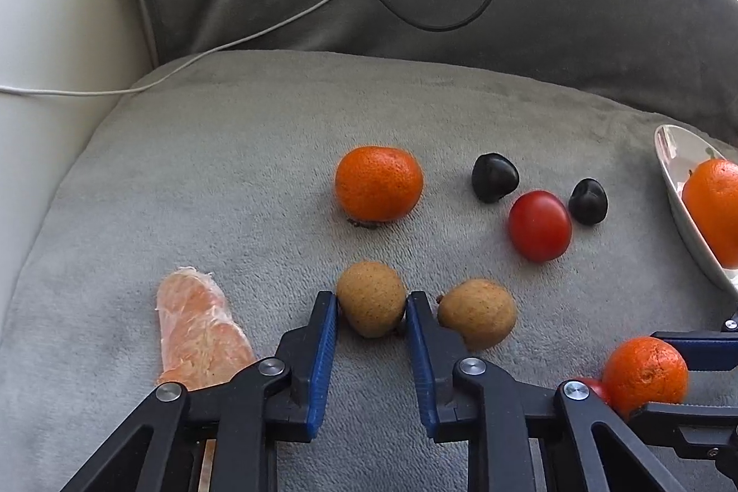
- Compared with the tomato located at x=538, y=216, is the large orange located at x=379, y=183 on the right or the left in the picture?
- Left.
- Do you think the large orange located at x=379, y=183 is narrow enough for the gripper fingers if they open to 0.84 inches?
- No.
